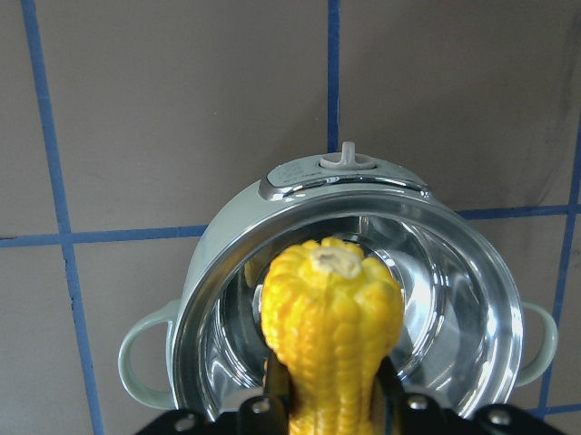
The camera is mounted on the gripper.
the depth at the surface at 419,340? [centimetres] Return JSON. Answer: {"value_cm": 36.2}
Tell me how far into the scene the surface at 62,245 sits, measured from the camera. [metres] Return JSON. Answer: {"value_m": 0.374}
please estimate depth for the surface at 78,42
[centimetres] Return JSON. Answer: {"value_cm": 33.5}
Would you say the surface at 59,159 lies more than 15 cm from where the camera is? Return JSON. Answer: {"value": true}
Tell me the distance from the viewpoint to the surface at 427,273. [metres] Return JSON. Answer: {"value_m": 0.347}
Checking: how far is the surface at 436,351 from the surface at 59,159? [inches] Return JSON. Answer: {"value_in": 14.0}
